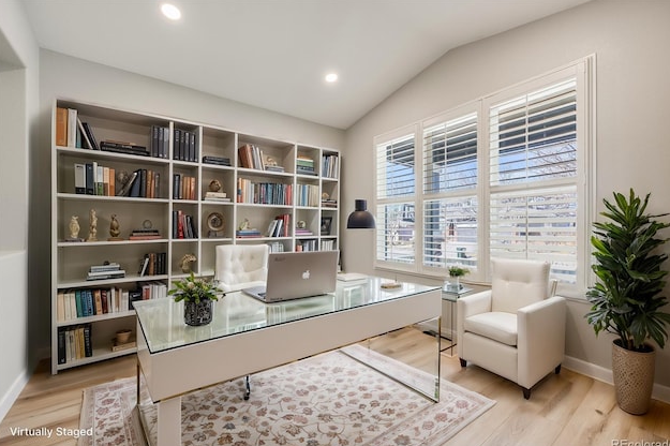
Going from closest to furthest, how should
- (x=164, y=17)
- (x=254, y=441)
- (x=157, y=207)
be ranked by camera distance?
(x=254, y=441) < (x=164, y=17) < (x=157, y=207)

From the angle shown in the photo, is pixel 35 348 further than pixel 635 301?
Yes

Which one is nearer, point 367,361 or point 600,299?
point 600,299

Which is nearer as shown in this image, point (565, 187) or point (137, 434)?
point (137, 434)

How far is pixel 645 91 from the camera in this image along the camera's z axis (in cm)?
217

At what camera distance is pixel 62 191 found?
2.72 metres

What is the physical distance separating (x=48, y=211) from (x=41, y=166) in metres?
0.38

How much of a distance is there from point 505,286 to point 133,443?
2867 mm

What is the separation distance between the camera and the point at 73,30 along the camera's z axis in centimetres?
248

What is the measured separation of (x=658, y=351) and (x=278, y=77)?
390 cm

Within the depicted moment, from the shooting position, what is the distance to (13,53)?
6.82 ft

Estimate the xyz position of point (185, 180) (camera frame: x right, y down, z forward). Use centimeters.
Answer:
(-146, -42, 309)

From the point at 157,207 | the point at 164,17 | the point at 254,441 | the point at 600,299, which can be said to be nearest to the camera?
the point at 254,441

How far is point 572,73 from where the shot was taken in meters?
2.47

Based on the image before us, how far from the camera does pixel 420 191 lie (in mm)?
3570

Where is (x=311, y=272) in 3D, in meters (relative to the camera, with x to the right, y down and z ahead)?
(-0.13, 0.28, 1.77)

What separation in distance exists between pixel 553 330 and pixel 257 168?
3151 mm

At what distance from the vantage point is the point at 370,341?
3.17 metres

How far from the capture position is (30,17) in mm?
2342

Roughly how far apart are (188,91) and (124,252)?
1.75 m

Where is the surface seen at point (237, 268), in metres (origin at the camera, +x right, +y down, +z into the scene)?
(-0.88, 0.41, 2.81)

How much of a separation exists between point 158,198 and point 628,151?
3.85 meters

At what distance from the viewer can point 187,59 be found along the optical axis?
2900 millimetres
